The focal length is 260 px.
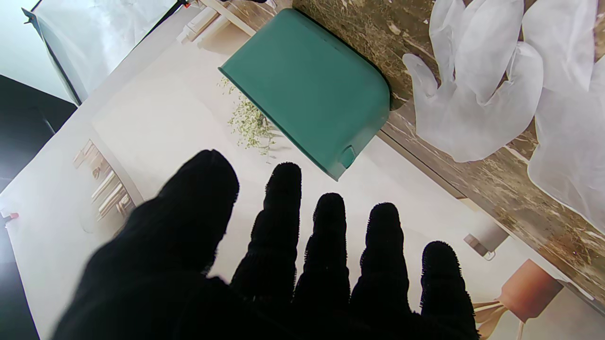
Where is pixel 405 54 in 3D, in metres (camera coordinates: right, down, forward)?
(0.100, -0.120, 0.258)

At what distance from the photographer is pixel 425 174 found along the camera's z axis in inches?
23.45

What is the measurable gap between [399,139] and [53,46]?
9.587 ft

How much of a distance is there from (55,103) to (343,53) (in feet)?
11.762

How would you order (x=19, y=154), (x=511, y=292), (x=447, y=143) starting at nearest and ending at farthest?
(x=447, y=143)
(x=511, y=292)
(x=19, y=154)

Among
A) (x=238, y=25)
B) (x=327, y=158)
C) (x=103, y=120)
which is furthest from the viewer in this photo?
(x=103, y=120)

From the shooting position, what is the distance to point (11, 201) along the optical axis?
1.107 m

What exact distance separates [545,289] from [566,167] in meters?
0.447

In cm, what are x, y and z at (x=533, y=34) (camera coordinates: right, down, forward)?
(13.2, -8.2, 14.8)

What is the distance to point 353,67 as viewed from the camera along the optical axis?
342 mm

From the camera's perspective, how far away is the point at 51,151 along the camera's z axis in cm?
108.2

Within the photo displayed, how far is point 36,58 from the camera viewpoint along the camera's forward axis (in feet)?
7.539

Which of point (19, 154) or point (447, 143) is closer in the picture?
point (447, 143)

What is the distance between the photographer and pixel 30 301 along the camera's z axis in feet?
2.982

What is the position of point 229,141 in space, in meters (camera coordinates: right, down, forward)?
(-0.235, -0.102, 0.800)

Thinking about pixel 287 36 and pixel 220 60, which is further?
pixel 220 60

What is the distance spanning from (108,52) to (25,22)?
2.917 feet

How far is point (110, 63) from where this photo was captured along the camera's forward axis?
6.339 feet

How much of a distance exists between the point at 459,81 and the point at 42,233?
1405mm

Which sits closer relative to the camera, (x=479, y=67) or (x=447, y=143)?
(x=479, y=67)

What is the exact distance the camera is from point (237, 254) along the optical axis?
0.705m

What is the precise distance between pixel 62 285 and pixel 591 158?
130.8 centimetres

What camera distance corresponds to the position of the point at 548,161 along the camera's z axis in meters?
0.196
